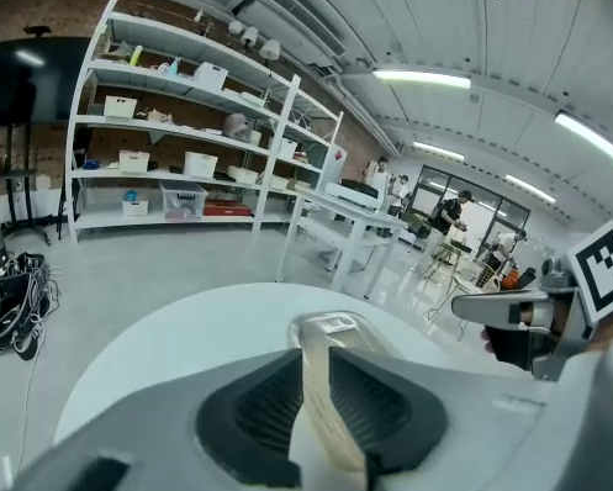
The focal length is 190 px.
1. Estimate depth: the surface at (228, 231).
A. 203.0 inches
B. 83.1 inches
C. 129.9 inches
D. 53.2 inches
B
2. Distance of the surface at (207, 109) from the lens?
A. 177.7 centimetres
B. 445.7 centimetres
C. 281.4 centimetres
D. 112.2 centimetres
A
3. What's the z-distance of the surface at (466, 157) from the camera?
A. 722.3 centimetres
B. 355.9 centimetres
B
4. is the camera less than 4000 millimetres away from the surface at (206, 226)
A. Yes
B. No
A
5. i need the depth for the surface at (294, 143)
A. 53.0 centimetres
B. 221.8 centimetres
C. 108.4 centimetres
B
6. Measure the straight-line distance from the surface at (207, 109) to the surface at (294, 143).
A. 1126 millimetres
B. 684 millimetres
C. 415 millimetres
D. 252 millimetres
A
